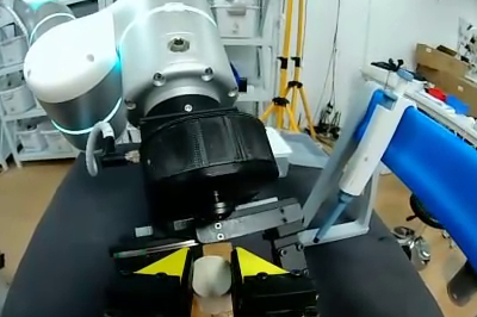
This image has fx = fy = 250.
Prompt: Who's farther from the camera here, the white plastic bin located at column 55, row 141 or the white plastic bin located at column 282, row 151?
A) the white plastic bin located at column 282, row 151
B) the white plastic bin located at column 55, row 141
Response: B

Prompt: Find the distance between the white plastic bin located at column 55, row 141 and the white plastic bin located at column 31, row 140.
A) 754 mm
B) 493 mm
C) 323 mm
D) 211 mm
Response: C

